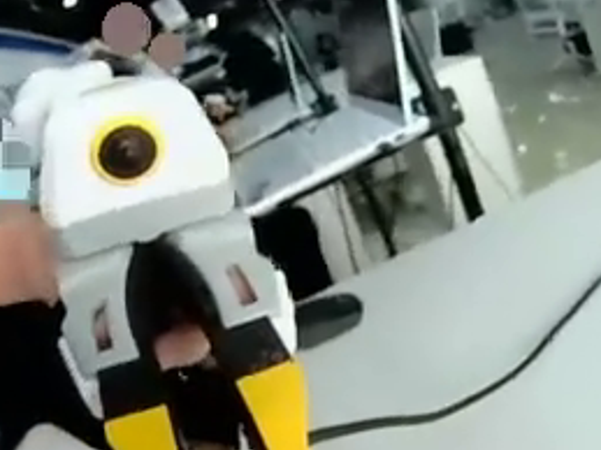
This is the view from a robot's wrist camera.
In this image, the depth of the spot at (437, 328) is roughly 0.474 m.
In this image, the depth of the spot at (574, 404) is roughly 0.316 m.
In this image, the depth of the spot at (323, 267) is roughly 1.641 m.
